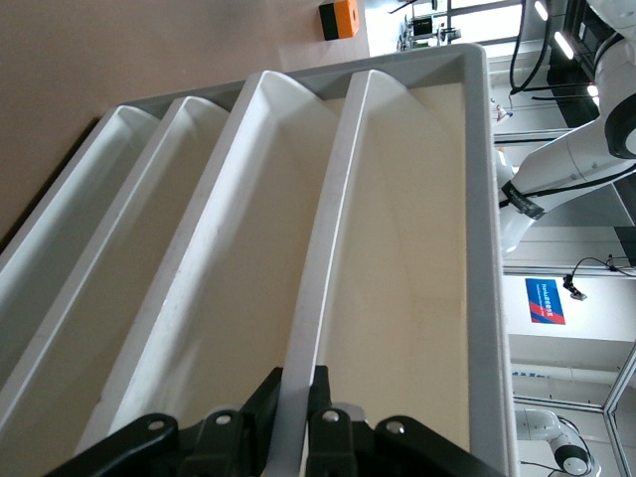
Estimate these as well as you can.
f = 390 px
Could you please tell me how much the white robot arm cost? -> I'm afraid I can't tell its price from the photo.
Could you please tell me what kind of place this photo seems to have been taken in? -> An indoor robotics workspace or lab
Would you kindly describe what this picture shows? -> A black gripper is positioned at the edge of one of several open white compartments in a grey-framed unit, with white robot arms in the background.
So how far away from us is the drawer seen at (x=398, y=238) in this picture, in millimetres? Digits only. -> 253
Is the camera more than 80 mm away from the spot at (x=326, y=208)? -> Yes
